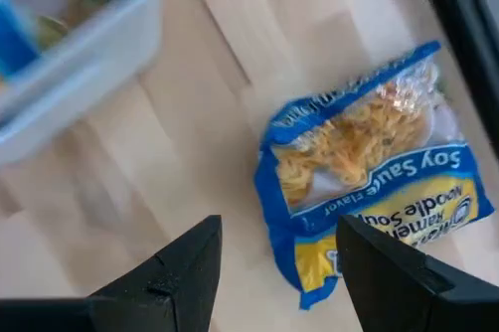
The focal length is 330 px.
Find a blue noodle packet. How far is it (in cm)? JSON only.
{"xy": [372, 199], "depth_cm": 17.8}
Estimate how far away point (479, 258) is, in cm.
22.4
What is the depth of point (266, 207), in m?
0.179
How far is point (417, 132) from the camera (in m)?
0.180
